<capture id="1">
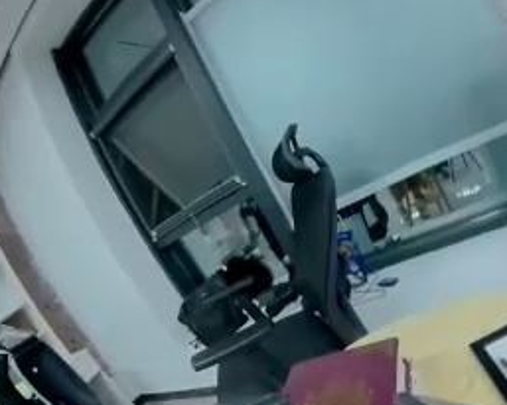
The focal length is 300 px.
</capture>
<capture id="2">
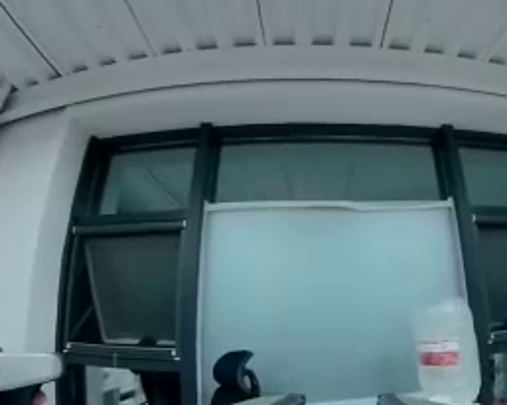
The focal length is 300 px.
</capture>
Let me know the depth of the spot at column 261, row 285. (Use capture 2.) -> 1.70 m
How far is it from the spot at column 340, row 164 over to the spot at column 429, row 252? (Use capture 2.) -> 0.84 m
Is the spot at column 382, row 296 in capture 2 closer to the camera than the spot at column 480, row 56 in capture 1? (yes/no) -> no
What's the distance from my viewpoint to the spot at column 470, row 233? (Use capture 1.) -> 1.11 m
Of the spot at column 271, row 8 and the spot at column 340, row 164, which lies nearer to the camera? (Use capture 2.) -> the spot at column 271, row 8
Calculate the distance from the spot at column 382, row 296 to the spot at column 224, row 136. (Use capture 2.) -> 1.49 m
